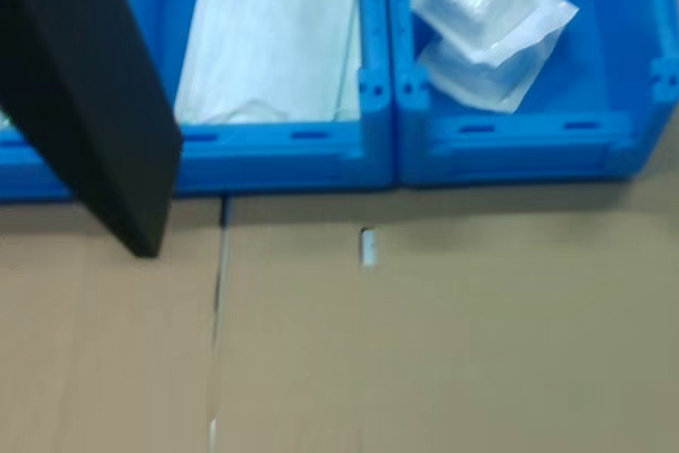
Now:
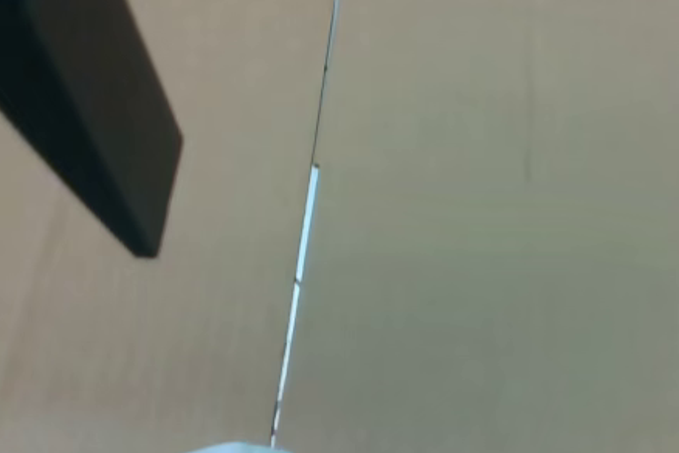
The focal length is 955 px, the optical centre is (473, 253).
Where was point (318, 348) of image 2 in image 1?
out of view
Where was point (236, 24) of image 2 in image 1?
out of view
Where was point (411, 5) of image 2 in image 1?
[267, 424]
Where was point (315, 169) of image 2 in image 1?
out of view
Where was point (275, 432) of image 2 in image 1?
out of view
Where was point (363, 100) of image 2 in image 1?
out of view
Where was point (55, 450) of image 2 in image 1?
out of view
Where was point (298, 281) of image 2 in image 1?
out of view
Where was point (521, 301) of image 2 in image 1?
out of view
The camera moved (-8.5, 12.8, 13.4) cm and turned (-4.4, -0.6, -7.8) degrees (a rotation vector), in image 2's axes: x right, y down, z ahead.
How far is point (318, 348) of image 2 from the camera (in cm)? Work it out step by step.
In image 1: out of view, so can't triangulate
Depth by eye ≈ 28.5 cm
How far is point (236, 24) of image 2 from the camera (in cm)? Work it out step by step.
In image 1: out of view, so can't triangulate
Depth by eye ≈ 34.5 cm
